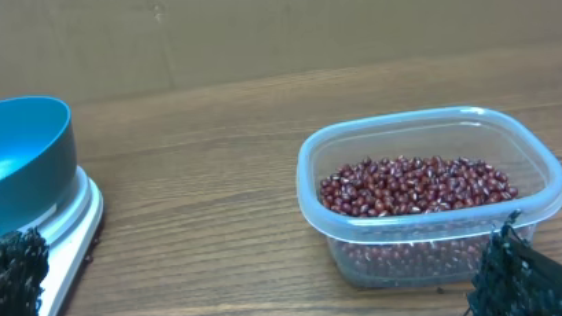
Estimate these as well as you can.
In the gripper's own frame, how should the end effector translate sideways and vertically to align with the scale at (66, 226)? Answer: 15.9 centimetres to the left, 17.1 centimetres down.
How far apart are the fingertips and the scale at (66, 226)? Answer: Approx. 30.9 centimetres.
